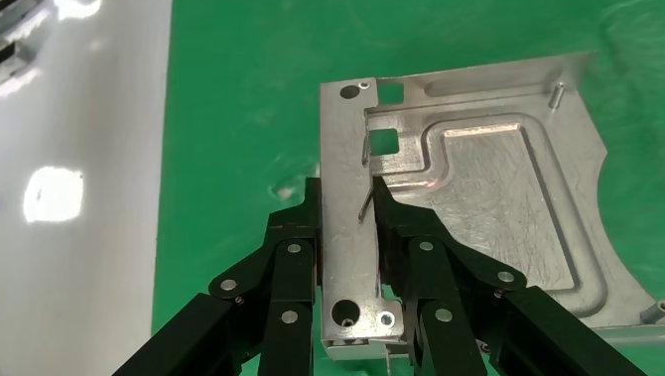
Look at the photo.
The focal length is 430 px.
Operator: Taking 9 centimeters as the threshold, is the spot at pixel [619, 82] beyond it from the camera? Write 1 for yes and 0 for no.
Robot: 1
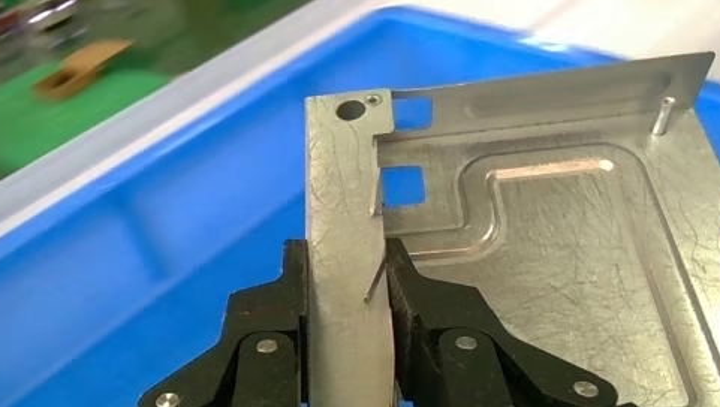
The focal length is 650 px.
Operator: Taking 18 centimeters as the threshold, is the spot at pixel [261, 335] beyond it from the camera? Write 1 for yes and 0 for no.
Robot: 0
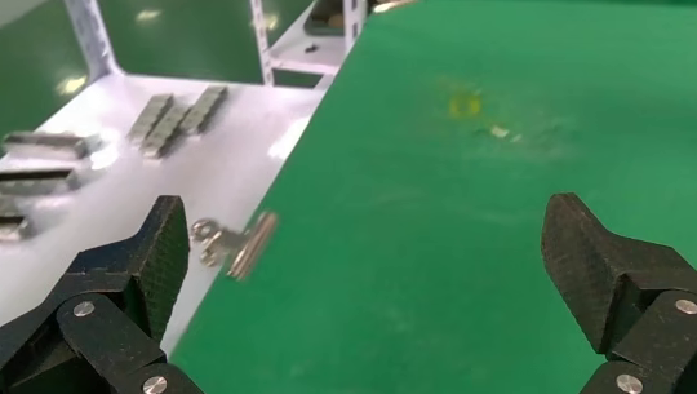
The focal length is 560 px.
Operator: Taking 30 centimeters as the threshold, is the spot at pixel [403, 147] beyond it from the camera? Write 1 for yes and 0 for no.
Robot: 1
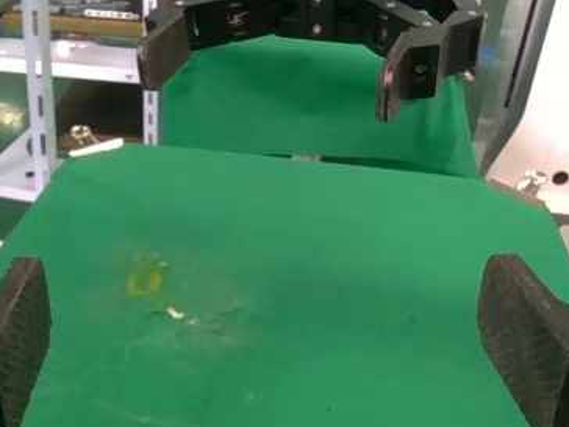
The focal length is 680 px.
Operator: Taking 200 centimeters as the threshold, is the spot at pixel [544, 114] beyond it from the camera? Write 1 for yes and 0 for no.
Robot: 0
